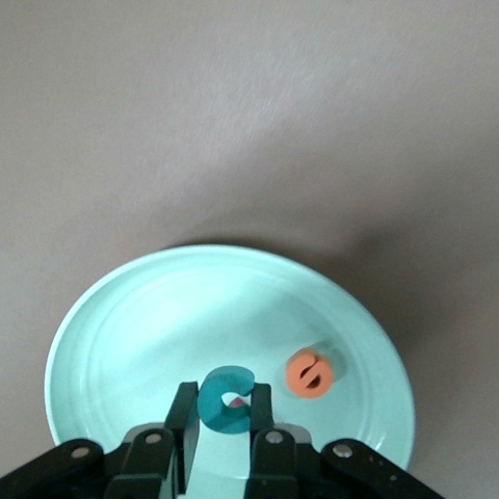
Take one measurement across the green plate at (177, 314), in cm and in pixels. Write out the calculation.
Physical size: about 17.5 cm
Opposite edges: (53, 342), (401, 361)
Apparent size = sqrt((401 - 53)^2 + (361 - 342)^2) = 349 px
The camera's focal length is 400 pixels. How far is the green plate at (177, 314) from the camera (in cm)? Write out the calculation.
Distance from the camera = focal length * physical size / apparent size = 400 * 17.5 / 349 = 20.1 cm
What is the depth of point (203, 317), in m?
0.218
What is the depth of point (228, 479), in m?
0.244
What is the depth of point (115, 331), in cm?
22.2
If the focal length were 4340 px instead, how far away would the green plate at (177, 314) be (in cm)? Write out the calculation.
Distance from the camera = focal length * physical size / apparent size = 4340 * 17.5 / 349 = 217.6 cm
